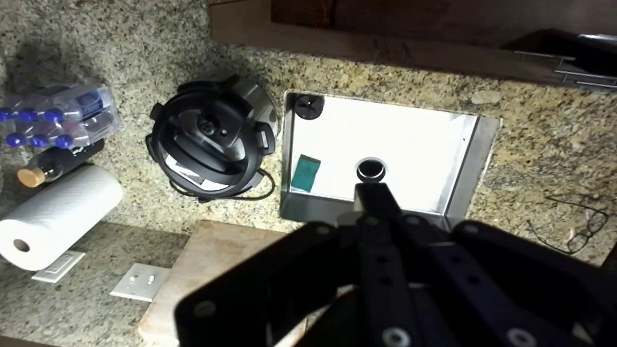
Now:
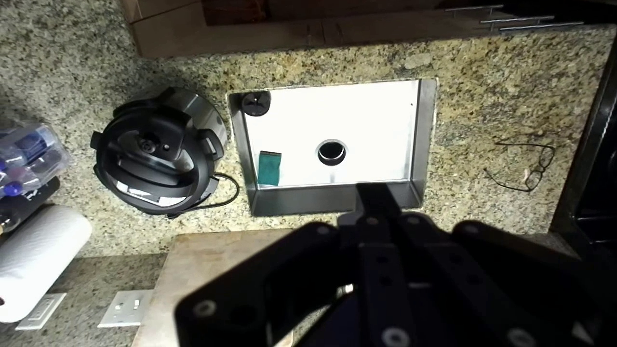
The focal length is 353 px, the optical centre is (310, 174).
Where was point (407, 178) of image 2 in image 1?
[440, 212]
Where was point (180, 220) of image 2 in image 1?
[209, 205]
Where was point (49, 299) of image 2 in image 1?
[69, 255]
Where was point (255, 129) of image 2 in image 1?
[300, 132]
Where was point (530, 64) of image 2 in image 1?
[602, 124]
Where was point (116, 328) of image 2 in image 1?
[127, 299]
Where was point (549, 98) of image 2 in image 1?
[613, 162]
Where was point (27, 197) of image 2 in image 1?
[73, 152]
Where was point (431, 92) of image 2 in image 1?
[490, 132]
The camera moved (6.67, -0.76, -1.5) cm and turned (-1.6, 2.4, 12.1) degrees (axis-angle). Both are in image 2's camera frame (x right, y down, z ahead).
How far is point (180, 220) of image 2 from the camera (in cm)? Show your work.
Match in image 1: (209, 205)
Lens distortion: small
With the camera's turn undone = (209, 205) rotated by (1.6, -2.4, -12.1) degrees = (201, 218)
Disparity in x = 201 − 180 = 21 px
Pixels from centre = 201 − 310 = -109 px
Depth = (focal length × move right − pixels from centre × move ahead) ÷ disparity = (353 × 6.67 − (-109) × (-1.5)) ÷ 21 = (2354.51 − 163.5) ÷ 21 = 2191.01 ÷ 21 = 104.3 cm
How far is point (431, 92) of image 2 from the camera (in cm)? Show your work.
Match in image 1: (490, 132)
Lens distortion: small
With the camera's turn undone = (490, 132) rotated by (1.6, -2.4, -12.1) degrees = (459, 88)
Disparity in x = 459 − 431 = 28 px
Pixels from centre = 459 − 310 = 149 px
Depth = (focal length × move right − pixels from centre × move ahead) ÷ disparity = (353 × 6.67 − 149 × (-1.5)) ÷ 28 = (2354.51 − (-223.5)) ÷ 28 = 2578.01 ÷ 28 = 92.1 cm
